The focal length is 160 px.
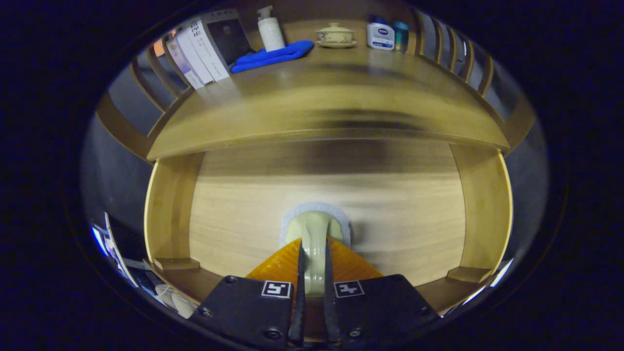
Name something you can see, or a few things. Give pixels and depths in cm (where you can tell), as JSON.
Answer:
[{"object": "pump bottle", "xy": [270, 29]}, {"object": "blue cloth", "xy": [272, 55]}, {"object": "countertop", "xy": [331, 93], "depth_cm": 12.2}, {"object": "drawer", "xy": [390, 209], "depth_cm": 18.2}, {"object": "lidded cup", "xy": [335, 35]}, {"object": "pale handle", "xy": [314, 239]}]

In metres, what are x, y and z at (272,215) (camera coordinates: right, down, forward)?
(-0.059, 0.059, 0.200)

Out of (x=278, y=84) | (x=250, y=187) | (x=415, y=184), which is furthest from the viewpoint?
(x=250, y=187)

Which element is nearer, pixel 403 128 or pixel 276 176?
pixel 403 128

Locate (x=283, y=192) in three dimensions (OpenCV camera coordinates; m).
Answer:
(-0.045, 0.023, 0.210)

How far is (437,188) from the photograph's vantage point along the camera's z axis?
0.181m

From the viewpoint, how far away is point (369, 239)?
17.3cm

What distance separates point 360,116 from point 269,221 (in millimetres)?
179

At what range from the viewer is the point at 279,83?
143 mm

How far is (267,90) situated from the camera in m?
0.138

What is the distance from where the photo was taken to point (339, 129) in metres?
0.103

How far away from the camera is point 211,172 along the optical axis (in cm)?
24.3

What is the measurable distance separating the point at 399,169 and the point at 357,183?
6.7 cm

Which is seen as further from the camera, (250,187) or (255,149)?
(255,149)

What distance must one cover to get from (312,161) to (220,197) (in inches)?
6.47

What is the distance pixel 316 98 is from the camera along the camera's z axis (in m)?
0.120

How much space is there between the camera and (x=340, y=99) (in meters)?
0.117

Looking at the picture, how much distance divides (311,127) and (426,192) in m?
0.189
